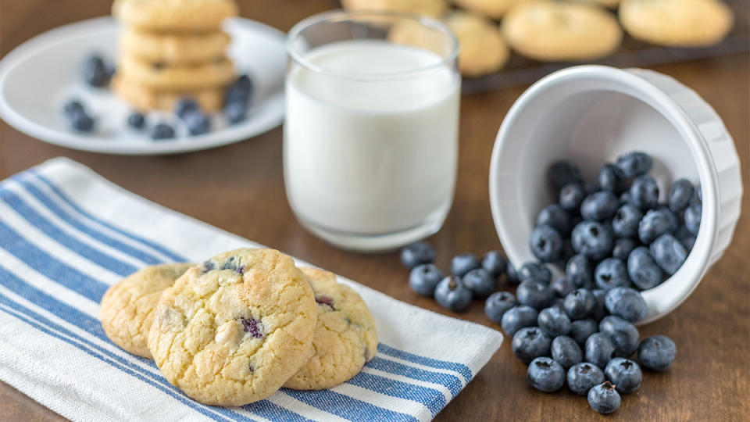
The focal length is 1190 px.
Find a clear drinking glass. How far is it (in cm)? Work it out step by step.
Location: (370, 128)
Endpoints: (370, 250), (373, 13)
Apparent size = sqrt((373 - 370)**2 + (250 - 13)**2) = 237 px
True size ~ 9.3 cm
Distance = focal length * true size / apparent size = 1190 * 9.3 / 237 = 46.7 cm
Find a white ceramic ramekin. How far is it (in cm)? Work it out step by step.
Location: (604, 136)
Endpoints: (501, 126), (740, 187)
Apparent size = sqrt((740 - 501)**2 + (187 - 126)**2) = 247 px
True size ~ 9.2 cm
Distance = focal length * true size / apparent size = 1190 * 9.2 / 247 = 44.3 cm
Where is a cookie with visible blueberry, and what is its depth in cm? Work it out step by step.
Location: (234, 327)
Endpoints: (162, 373), (306, 280)
Apparent size = sqrt((306 - 162)**2 + (373 - 280)**2) = 171 px
True size ~ 5.5 cm
Distance = focal length * true size / apparent size = 1190 * 5.5 / 171 = 38.3 cm
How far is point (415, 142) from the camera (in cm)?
46.2
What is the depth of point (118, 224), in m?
0.475
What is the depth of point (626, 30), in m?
0.618
